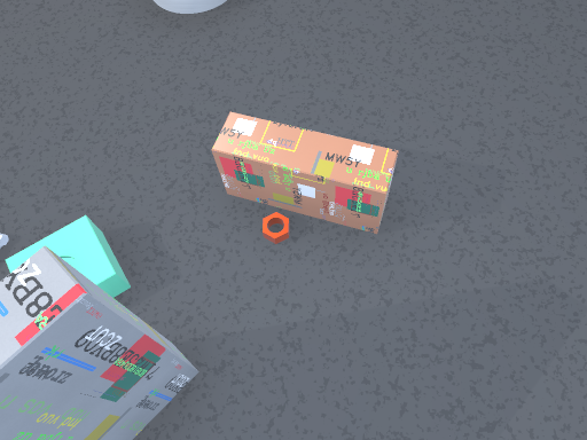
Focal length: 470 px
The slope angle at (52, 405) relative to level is 90°.
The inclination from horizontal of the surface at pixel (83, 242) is 0°.
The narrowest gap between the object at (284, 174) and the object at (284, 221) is 8 mm.
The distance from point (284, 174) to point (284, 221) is 45 mm.
